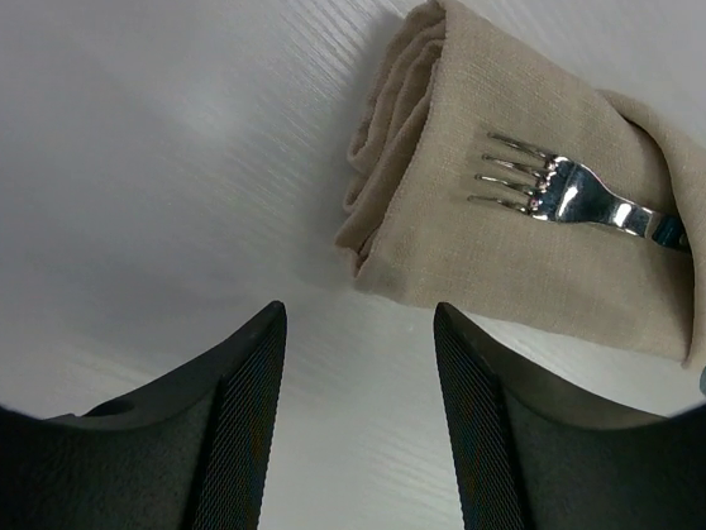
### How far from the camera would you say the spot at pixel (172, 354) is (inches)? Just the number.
6.1

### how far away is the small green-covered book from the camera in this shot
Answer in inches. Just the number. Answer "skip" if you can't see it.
skip

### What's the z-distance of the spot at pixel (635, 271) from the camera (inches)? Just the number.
7.9

